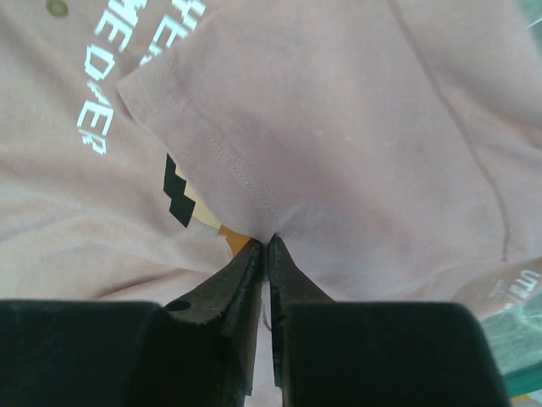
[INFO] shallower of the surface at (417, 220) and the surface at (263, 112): the surface at (263, 112)
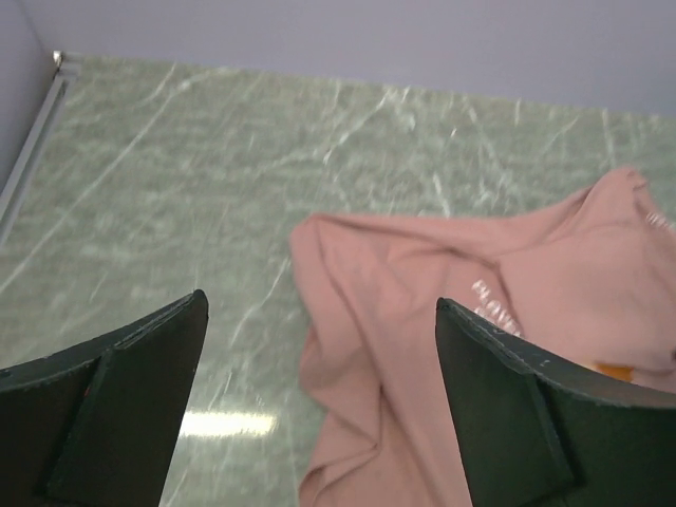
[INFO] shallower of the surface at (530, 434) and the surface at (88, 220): the surface at (530, 434)
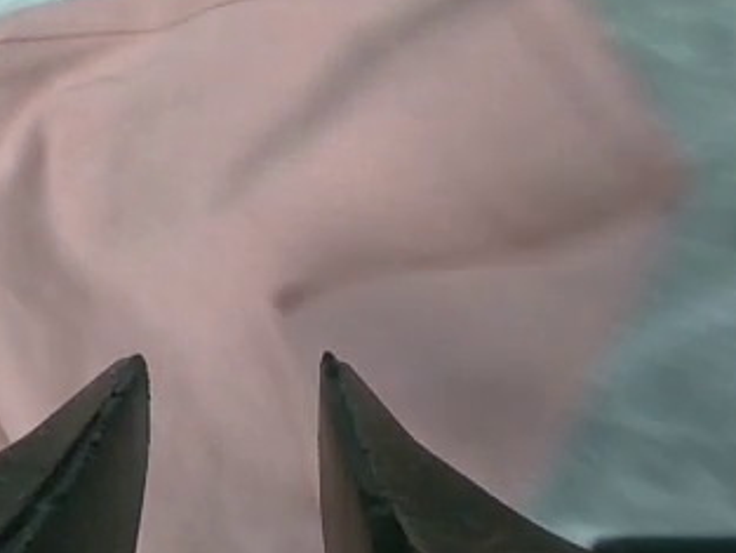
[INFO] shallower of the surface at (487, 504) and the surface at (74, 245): the surface at (487, 504)
